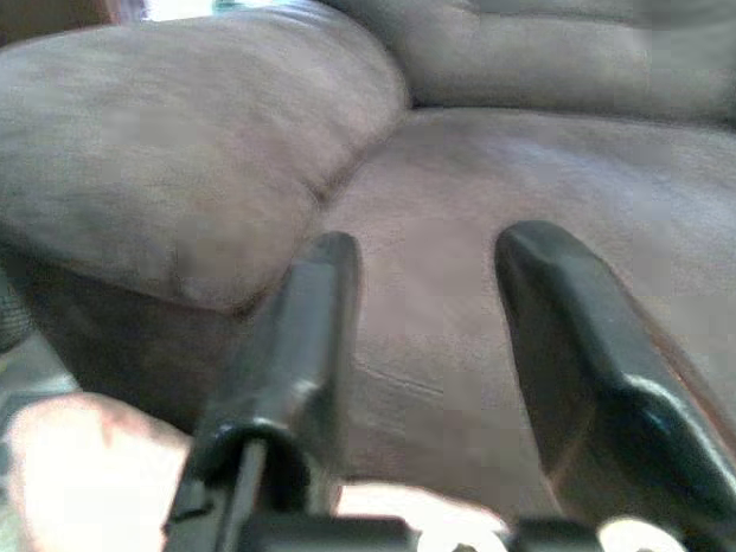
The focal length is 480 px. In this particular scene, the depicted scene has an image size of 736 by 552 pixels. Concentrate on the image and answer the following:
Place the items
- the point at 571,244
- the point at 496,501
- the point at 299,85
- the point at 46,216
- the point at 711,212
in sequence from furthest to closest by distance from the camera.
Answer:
the point at 299,85, the point at 711,212, the point at 496,501, the point at 46,216, the point at 571,244

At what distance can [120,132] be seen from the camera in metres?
0.295

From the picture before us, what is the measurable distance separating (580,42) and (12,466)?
0.774 metres

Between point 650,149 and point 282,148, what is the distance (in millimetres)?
384

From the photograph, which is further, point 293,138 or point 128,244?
point 293,138

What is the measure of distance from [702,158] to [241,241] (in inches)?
18.42

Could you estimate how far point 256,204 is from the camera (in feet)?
1.105

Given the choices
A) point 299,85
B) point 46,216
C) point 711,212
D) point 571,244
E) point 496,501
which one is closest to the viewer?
point 571,244

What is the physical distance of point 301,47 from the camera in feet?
1.673

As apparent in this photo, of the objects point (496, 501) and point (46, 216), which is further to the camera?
point (496, 501)

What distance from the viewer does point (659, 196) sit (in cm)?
40.9

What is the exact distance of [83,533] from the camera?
354 mm

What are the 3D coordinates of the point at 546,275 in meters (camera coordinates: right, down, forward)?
(0.027, 0.000, 0.073)

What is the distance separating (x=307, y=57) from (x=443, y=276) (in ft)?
0.982

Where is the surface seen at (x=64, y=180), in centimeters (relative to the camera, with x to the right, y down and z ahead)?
(-17.7, -5.6, 27.7)

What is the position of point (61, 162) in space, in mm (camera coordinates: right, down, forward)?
(-180, -66, 278)

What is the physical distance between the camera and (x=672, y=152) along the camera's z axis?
49.9 cm

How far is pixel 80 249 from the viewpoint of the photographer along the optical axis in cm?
28.7

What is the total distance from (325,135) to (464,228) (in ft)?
0.537

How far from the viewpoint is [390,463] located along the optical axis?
1.140 feet

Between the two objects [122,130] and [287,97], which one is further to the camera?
[287,97]

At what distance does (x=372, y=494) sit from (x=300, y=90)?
0.355 metres

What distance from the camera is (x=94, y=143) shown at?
285mm
